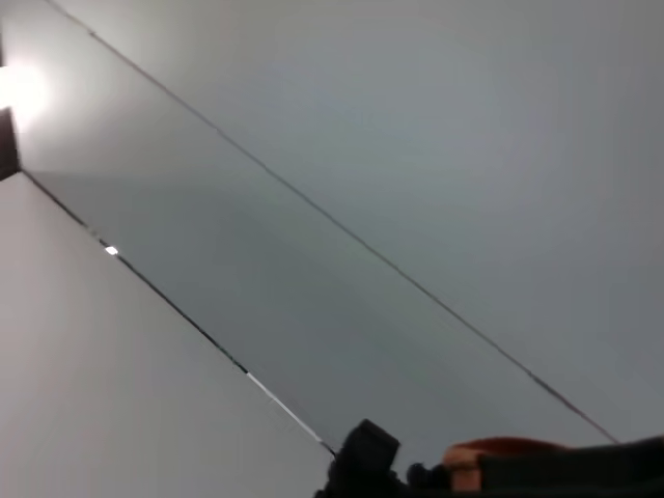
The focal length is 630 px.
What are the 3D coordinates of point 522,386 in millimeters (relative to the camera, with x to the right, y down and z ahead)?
(188, 140, 649)

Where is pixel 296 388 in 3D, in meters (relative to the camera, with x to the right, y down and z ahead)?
(-0.065, 0.208, 0.948)

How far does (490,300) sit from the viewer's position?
24.22 inches

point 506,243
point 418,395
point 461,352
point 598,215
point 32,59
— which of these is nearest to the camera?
point 598,215

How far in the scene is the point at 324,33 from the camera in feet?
1.87

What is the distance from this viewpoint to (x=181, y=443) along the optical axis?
0.93 metres

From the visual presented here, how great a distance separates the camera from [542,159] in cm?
50.2

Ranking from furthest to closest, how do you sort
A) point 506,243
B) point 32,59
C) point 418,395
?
point 32,59
point 418,395
point 506,243

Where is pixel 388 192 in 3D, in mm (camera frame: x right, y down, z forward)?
(49, -58, 625)

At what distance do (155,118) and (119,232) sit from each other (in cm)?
29.9

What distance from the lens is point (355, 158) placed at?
0.63 metres

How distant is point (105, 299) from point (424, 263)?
0.62m

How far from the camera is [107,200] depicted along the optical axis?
101.0cm

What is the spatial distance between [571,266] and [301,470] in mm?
573

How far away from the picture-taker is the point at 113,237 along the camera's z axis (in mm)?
1063

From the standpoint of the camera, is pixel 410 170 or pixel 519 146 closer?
pixel 519 146

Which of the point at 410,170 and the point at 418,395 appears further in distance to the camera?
the point at 418,395

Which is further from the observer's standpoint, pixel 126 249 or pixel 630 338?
pixel 126 249

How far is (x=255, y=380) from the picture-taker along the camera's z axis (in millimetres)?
1011

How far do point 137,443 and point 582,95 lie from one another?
0.76 meters

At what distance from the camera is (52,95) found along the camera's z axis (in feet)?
3.09

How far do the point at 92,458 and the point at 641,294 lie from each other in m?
0.74

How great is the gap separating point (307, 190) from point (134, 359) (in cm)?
47.3
